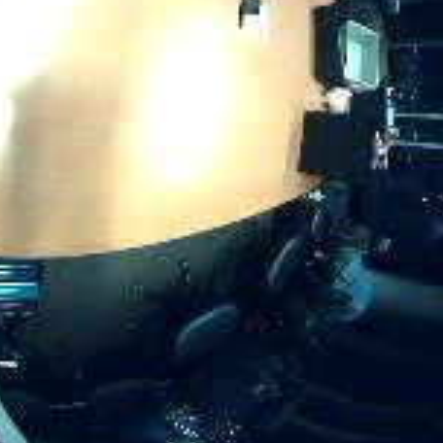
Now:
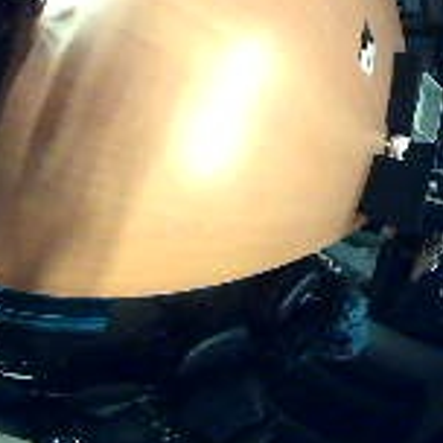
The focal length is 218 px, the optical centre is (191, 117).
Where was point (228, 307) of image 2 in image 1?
[226, 288]
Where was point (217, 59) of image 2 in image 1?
[44, 70]
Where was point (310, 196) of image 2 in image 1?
[204, 163]
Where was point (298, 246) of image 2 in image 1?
[215, 212]
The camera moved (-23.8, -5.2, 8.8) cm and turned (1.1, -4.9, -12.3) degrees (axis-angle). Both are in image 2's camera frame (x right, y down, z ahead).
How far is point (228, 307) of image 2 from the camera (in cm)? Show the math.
Same point in image 1: (226, 288)
Lens distortion: too large to triangulate
Depth by eye ≈ 167.1 cm
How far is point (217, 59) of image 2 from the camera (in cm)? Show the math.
Same point in image 1: (44, 70)
Lens distortion: too large to triangulate
Depth by eye ≈ 26.9 cm
